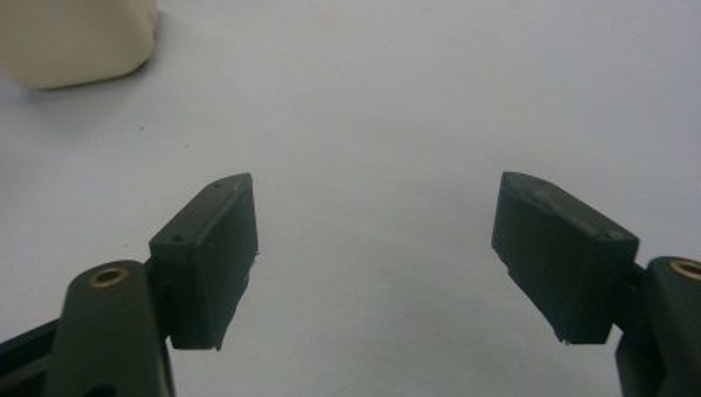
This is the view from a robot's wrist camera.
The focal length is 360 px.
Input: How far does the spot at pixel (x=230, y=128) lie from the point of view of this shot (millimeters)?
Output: Approx. 188 millimeters
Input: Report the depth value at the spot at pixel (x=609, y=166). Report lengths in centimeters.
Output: Approx. 16.6 centimeters
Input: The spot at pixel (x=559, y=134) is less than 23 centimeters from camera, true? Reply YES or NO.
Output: YES
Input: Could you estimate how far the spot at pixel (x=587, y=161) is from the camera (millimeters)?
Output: Approx. 168 millimeters
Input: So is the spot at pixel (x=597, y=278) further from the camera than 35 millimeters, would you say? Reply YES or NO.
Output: YES
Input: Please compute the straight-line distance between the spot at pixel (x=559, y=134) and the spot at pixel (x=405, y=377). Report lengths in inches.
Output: Approx. 5.3 inches
